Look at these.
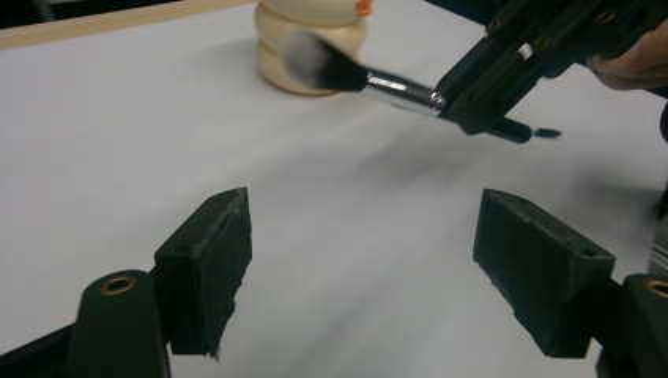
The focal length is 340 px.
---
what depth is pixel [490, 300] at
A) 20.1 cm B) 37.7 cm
A) 20.1 cm

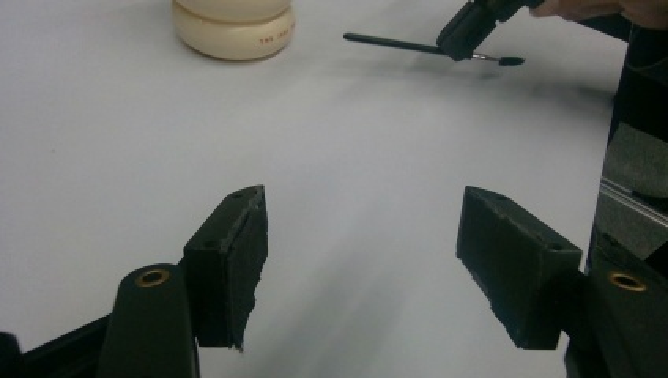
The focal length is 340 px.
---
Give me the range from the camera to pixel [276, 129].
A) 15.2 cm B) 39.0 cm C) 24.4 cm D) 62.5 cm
C) 24.4 cm

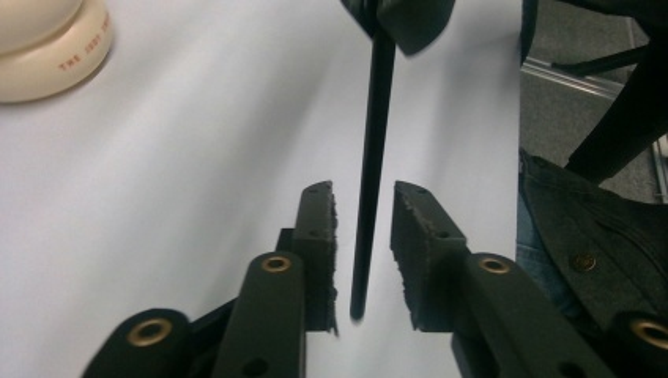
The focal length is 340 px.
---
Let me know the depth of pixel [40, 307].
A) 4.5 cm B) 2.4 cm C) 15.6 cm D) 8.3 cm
C) 15.6 cm

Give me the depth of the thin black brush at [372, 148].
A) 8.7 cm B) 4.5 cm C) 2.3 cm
A) 8.7 cm

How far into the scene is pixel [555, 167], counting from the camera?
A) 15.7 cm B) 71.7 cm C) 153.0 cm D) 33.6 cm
D) 33.6 cm

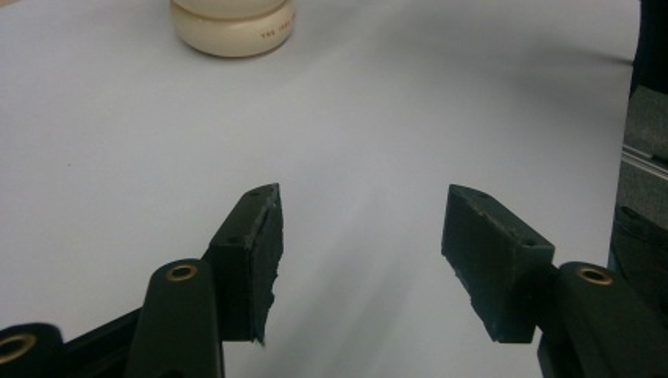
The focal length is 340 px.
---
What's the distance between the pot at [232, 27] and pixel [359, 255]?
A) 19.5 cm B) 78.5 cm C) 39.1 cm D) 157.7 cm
A) 19.5 cm

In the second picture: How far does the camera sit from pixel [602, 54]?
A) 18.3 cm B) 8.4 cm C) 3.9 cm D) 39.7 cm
D) 39.7 cm

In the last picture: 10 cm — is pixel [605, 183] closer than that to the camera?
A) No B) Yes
A) No

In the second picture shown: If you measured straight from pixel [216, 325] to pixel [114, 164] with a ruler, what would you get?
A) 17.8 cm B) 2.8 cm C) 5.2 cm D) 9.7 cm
A) 17.8 cm

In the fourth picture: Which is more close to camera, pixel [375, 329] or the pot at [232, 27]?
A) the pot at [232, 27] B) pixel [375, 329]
B) pixel [375, 329]

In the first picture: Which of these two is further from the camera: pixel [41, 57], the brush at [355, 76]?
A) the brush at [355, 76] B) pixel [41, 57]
B) pixel [41, 57]

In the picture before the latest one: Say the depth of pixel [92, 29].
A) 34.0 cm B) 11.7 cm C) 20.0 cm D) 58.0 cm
C) 20.0 cm

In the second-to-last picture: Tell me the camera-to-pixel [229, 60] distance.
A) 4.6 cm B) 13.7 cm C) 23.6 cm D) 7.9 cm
C) 23.6 cm

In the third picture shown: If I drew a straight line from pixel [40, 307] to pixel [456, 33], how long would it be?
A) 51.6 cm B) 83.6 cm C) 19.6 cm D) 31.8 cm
D) 31.8 cm

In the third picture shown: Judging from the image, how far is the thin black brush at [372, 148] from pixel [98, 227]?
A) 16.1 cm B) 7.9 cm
A) 16.1 cm

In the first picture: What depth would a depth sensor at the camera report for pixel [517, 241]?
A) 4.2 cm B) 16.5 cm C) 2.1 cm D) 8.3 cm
D) 8.3 cm

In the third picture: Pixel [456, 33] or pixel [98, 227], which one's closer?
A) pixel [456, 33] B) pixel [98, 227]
B) pixel [98, 227]

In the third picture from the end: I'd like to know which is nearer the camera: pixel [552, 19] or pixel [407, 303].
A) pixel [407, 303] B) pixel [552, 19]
A) pixel [407, 303]

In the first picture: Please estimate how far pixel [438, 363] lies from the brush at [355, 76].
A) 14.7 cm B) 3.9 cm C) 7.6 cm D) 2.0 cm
A) 14.7 cm

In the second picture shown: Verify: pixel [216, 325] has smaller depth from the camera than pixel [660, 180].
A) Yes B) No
A) Yes

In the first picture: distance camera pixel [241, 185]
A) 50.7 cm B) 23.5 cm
B) 23.5 cm

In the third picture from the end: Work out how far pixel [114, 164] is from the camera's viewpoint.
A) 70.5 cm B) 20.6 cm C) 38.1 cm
B) 20.6 cm

